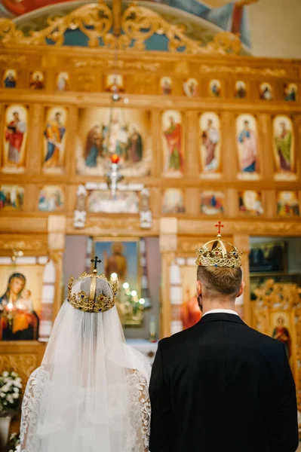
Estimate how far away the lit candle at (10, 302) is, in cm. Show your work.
Endpoints: (11, 297), (9, 310)
Real span ≈ 26.8 cm
Span in pixels = √((11 - 9)² + (310 - 297)²) = 13 px
Focal length ≈ 410 px
Distance from the camera = focal length · real span / span in pixels = 410 · 26.8 / 13 = 845.2 cm
